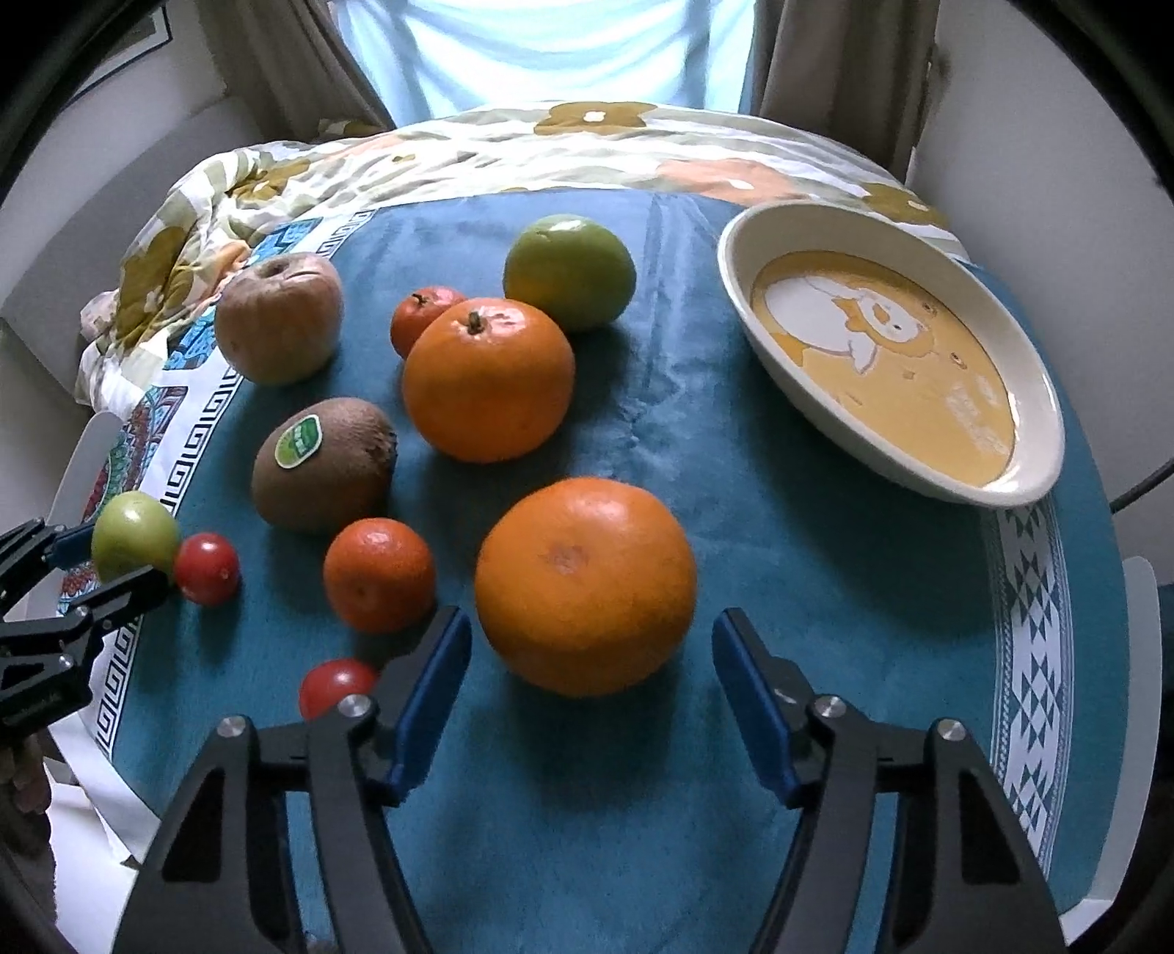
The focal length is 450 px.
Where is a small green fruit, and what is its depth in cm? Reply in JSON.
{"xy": [569, 266], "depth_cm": 15.6}
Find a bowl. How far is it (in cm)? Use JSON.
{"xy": [960, 442], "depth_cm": 15.3}
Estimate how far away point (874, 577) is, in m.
0.14
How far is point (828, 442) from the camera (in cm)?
15.9
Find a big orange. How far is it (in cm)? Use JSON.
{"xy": [585, 581], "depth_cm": 9.7}
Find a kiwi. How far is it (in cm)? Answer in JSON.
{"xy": [323, 468], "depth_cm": 12.9}
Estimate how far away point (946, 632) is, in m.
0.12
